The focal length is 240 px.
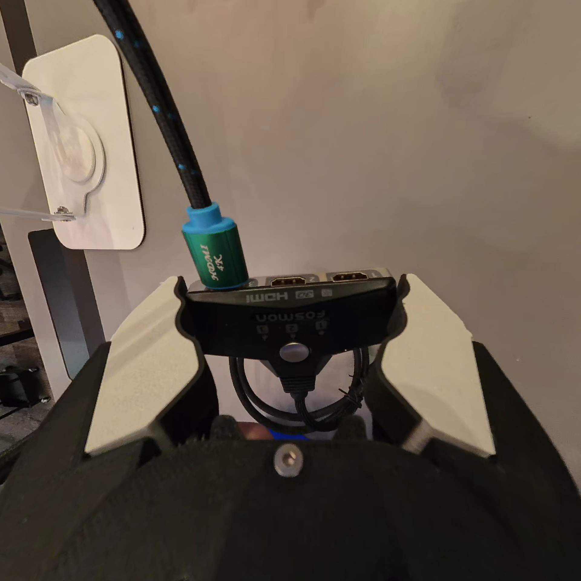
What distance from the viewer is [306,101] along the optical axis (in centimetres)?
21.5

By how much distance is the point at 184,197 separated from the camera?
0.276 m

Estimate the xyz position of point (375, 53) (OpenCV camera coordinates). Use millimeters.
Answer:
(67, -186, 191)

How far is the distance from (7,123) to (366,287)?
0.541 m

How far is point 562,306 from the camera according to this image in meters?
0.188

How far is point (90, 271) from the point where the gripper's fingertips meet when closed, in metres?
0.358

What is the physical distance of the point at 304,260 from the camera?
0.810 feet

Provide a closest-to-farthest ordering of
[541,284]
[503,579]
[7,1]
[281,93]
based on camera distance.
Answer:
1. [503,579]
2. [541,284]
3. [281,93]
4. [7,1]

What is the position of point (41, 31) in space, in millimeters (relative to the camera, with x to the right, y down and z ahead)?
(-295, -307, 288)

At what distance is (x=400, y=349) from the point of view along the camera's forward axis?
0.255ft

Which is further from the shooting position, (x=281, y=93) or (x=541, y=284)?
(x=281, y=93)

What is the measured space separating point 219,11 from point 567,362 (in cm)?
42.3

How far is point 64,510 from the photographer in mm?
45

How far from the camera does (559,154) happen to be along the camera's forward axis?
0.558ft

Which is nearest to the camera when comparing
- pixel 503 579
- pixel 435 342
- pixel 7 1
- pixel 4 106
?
pixel 503 579

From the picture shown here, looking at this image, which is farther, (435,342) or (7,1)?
(7,1)

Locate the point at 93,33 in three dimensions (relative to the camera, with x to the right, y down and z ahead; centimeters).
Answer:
(-21.6, -28.1, 26.7)

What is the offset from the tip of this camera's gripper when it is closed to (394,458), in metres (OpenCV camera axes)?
(0.021, 0.044, -0.094)

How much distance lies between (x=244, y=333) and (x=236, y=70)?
0.841 ft

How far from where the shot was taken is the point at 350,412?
158 mm

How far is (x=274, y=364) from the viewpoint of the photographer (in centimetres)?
12.0

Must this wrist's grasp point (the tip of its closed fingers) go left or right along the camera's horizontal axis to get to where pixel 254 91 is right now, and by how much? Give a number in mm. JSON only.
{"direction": "left", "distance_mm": 34}

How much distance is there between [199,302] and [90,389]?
0.151 ft

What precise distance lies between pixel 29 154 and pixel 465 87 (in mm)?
519

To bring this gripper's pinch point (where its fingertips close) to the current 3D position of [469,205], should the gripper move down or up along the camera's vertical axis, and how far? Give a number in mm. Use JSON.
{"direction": "up", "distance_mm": 57}

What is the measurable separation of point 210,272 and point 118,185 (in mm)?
295

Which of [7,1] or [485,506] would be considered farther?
[7,1]
